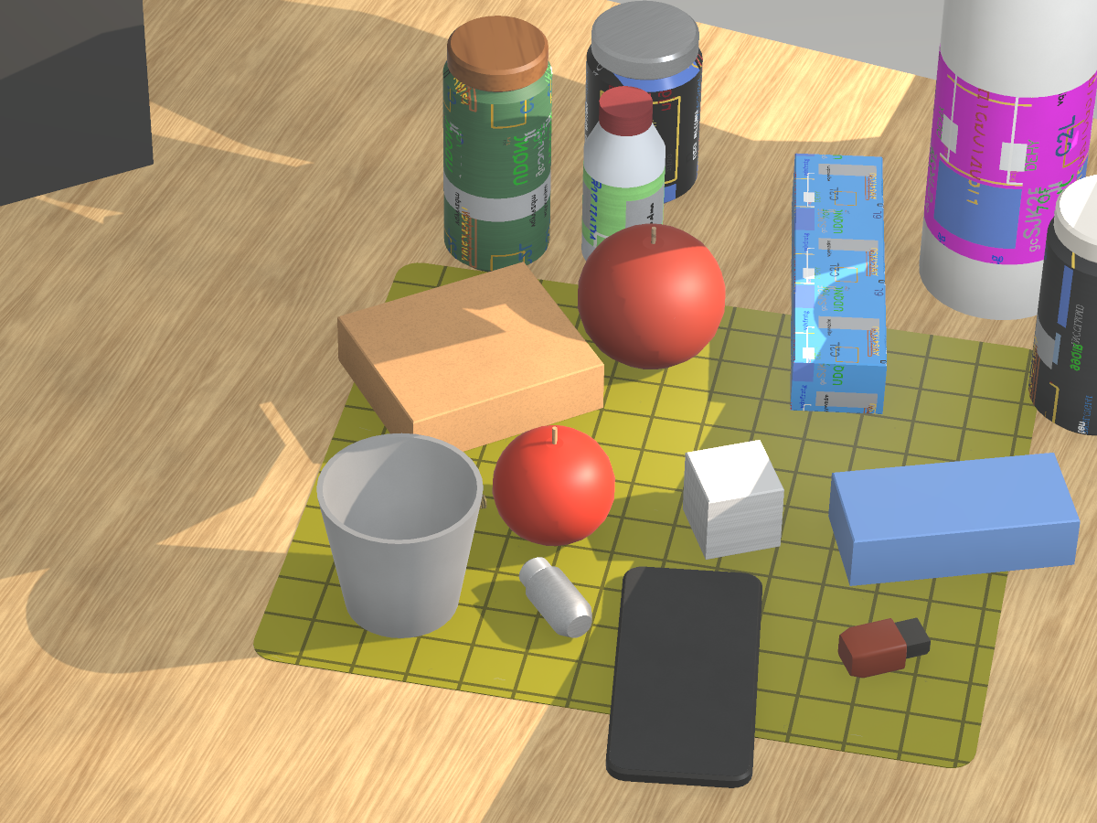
The spot at (929, 66) sits deeper in the scene than the cube seen at (732, 499), by 5.0 feet.
The box seen at (837, 284) has a depth from the camera of 7.0 feet.
The direct distance between the plug seen at (881, 646) and the box seen at (837, 284) works out to 0.9 feet.
Relative to the camera, the plug seen at (881, 646) sits at a depth of 6.4 feet.
